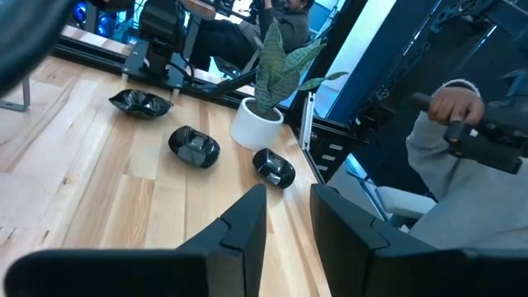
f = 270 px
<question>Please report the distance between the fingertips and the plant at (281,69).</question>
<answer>About 16.1 inches straight-line.</answer>
